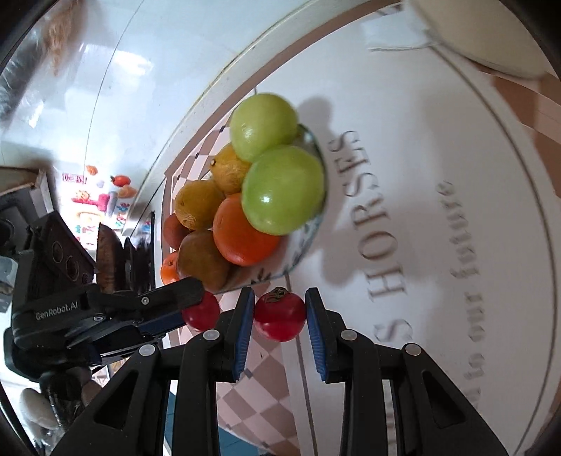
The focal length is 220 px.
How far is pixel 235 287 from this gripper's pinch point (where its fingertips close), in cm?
9.4

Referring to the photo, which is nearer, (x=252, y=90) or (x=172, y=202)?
(x=252, y=90)

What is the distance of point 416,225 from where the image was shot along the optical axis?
0.415 feet

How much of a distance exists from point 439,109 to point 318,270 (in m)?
0.17

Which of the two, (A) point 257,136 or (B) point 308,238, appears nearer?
(A) point 257,136

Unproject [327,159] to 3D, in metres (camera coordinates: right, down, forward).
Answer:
(0.043, -0.070, 0.180)

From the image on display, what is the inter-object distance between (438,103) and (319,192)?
5.09 inches

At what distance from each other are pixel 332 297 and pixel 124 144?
1.617ft

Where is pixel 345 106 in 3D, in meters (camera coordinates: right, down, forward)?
(0.063, -0.124, 0.169)

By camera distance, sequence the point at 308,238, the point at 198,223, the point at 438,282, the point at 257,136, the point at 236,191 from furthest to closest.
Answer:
the point at 198,223 → the point at 236,191 → the point at 308,238 → the point at 257,136 → the point at 438,282

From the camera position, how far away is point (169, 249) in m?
0.41

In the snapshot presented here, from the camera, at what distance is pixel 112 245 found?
0.44 meters

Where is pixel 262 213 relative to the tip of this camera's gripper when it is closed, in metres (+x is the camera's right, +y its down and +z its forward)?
(-0.012, -0.052, 0.003)

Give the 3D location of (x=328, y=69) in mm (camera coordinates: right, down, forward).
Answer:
(55, -190, 184)

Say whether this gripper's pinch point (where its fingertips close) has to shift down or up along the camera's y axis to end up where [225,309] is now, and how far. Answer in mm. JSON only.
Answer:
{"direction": "down", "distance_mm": 52}

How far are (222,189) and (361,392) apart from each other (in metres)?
0.20

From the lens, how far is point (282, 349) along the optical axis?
0.628 feet

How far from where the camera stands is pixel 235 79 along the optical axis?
10.99 inches

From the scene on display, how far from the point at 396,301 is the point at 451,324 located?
0.05 metres

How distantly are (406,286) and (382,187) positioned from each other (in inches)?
2.92

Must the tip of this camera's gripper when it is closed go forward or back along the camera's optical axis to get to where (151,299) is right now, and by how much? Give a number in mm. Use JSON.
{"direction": "back", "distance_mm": 20}

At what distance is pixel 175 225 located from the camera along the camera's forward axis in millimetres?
263

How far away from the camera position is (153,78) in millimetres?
235

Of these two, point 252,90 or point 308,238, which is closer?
point 308,238

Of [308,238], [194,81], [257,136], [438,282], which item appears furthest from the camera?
[194,81]

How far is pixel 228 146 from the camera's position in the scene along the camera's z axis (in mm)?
182

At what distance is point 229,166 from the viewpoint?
17.9 cm
